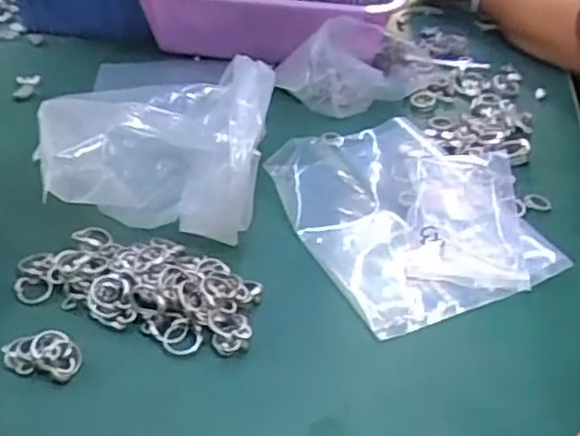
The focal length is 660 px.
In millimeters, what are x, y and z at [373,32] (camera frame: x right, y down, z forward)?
(80, -176, 634)

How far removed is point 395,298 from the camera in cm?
43.4

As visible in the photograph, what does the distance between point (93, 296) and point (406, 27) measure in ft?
1.700

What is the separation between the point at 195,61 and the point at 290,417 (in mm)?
495

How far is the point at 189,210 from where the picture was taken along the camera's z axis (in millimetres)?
479

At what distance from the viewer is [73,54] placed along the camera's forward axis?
2.539 ft

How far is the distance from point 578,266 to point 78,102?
0.361 m

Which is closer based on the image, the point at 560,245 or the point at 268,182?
the point at 560,245

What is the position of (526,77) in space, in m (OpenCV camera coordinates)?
(0.232, -0.138, 0.656)

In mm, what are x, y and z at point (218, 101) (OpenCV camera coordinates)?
(-59, -97, 547)

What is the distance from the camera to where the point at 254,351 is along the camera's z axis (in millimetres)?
395

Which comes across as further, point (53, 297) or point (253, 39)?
point (253, 39)

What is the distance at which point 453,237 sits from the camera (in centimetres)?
47.7

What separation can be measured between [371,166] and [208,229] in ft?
0.498

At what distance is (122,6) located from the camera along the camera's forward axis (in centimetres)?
75.7

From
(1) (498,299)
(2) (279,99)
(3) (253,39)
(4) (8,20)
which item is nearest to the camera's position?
(1) (498,299)

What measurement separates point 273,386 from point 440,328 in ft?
0.371

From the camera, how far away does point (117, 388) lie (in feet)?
1.221

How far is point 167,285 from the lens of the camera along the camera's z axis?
1.369ft

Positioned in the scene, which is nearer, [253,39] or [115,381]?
[115,381]

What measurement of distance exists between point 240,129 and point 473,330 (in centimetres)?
19.8

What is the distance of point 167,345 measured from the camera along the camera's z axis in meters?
0.400

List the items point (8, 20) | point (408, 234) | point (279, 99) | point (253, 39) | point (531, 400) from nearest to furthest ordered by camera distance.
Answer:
point (531, 400) → point (408, 234) → point (279, 99) → point (253, 39) → point (8, 20)
